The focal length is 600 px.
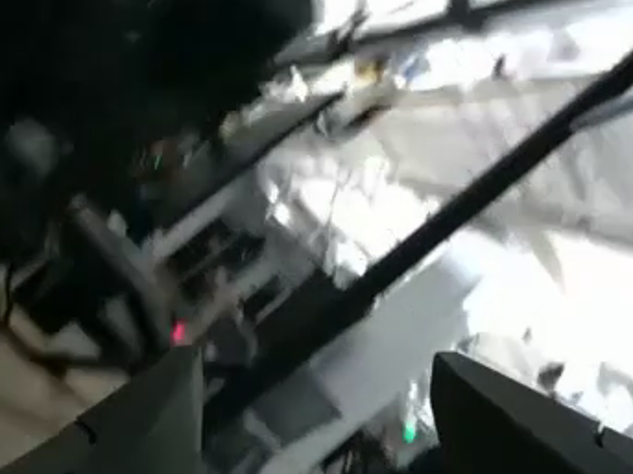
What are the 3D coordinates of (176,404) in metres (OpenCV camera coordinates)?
(-0.019, 0.023, 0.079)

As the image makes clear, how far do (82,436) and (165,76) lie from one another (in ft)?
0.586

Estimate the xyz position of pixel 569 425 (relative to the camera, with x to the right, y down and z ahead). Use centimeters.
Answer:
(3.2, 2.4, 7.7)

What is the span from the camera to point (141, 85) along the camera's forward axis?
22.4 cm

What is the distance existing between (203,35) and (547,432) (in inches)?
7.39

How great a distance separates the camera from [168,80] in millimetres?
224

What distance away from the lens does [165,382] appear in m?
0.086

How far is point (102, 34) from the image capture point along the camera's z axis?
0.701 feet

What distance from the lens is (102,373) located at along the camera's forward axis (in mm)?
869

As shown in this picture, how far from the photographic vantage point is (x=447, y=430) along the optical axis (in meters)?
0.098

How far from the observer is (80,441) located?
2.60 inches

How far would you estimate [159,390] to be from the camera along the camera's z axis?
82mm

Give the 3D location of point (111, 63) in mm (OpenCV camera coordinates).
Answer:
(-76, -64, 219)

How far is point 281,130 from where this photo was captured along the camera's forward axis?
1.198m
